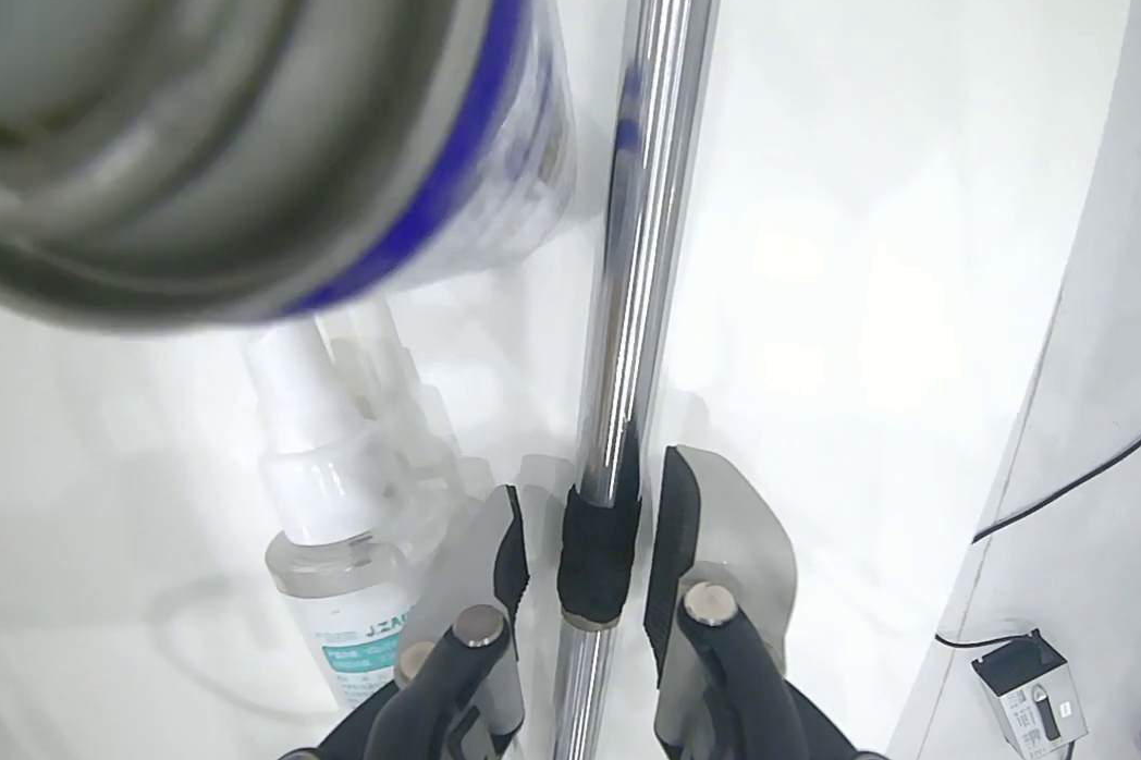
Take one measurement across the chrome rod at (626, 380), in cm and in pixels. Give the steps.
Real size ≈ 1.6 cm
Edge pixels: (585, 375), (656, 384)
Size in pixels = √((656 − 585)² + (384 − 375)²) = 72 px
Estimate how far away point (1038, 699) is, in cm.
84.2
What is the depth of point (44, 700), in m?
0.17
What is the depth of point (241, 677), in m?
0.17
